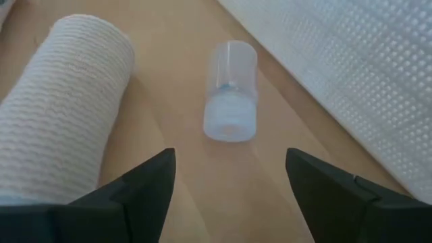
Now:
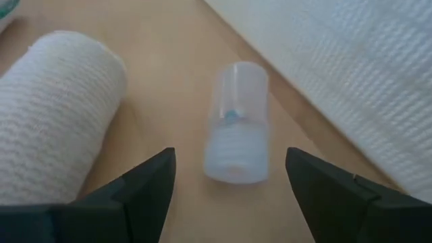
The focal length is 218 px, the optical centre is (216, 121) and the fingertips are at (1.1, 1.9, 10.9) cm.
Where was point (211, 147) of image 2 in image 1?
[210, 112]
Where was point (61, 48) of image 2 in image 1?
[80, 28]
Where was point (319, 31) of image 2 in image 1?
[300, 13]
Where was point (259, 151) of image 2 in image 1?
[249, 115]
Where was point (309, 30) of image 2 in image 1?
[292, 12]
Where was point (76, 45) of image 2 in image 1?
[93, 26]
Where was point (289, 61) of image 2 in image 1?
[275, 40]
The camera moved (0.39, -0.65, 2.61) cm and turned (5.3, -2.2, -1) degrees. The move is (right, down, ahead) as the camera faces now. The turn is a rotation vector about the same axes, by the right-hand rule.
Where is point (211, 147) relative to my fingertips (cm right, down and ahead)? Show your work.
Match in image 1: (210, 112)
Lens distortion: small
With the camera's turn undone = (210, 112) rotated by (-5.3, 2.2, 1) degrees = (218, 132)
Shift in y = 132 − 147 = -15 px
Pixels from centre = 132 − 121 = 11 px
Depth = (focal length × move down − pixels from centre × move ahead) / shift = (218 × (-0.65) − 11 × 2.61) / (-15) = (-141.7 − 28.71) / (-15) = -170.41 / (-15) = 11.4 cm
Right of the camera = (x − centre x) × depth / focal length = (211 − 216) × 11.4 / 218 = -0.3 cm
Down from the camera = (y − centre y) × depth / focal length = (147 − 121) × 11.4 / 218 = 1.4 cm
From the fingertips = (right, down, depth) − fingertips = (-0.3, 1.4, 11.4) − (1.1, 1.9, 10.9) = (-1.4, -0.5, 0.5) cm
Would closing now pinch that exact spot? maybe
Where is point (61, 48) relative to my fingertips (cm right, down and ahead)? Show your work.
Match in image 1: (80, 28)
Lens distortion: small
With the camera's turn undone = (80, 28) rotated by (-5.3, 2.2, 1) degrees = (97, 51)
Shift in x = 97 − 61 = 36 px
Pixels from centre = 97 − 216 = -119 px
Depth = (focal length × move right − pixels from centre × move ahead) / shift = (218 × 0.39 − (-119) × 2.61) / 36 = (85.02 − (-310.59)) / 36 = 395.61 / 36 = 11.0 cm
Right of the camera = (x − centre x) × depth / focal length = (61 − 216) × 11.0 / 218 = -7.8 cm
Down from the camera = (y − centre y) × depth / focal length = (48 − 121) × 11.0 / 218 = -3.7 cm
From the fingertips = (right, down, depth) − fingertips = (-7.8, -3.7, 11.0) − (1.1, 1.9, 10.9) = (-8.9, -5.6, 0.1) cm
Would closing now pinch that exact spot? no
